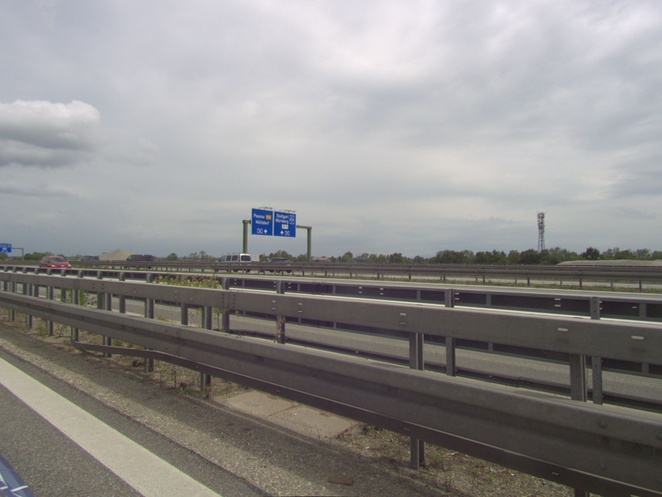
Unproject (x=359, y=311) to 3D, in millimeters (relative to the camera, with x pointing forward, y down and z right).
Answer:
(11529, 1706, 791)

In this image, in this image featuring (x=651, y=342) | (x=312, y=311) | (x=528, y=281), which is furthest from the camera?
(x=528, y=281)

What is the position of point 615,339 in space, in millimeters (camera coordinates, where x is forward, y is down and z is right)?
(7812, 1616, 5198)

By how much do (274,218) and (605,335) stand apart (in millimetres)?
60495

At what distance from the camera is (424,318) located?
1031 cm

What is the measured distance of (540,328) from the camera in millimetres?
8751

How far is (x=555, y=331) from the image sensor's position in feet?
27.8

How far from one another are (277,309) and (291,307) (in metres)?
0.74

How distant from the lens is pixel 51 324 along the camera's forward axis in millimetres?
9677

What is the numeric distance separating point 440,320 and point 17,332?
9.35m

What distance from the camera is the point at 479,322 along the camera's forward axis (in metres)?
9.55

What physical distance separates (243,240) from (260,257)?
2556cm

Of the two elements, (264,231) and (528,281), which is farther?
(264,231)

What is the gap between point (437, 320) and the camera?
9918 millimetres

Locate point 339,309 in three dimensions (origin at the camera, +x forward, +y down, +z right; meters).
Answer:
(12.18, 1.74, 0.23)

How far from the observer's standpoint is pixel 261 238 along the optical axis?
2528 inches

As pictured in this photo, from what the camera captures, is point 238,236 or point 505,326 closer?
point 505,326

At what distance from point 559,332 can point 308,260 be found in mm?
65535

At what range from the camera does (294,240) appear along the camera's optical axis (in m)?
70.2

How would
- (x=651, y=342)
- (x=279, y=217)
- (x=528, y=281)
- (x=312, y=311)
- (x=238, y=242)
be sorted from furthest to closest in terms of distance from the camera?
1. (x=279, y=217)
2. (x=238, y=242)
3. (x=528, y=281)
4. (x=312, y=311)
5. (x=651, y=342)

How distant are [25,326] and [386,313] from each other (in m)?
8.43

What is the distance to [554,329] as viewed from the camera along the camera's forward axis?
8.69 metres

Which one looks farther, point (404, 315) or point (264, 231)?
point (264, 231)
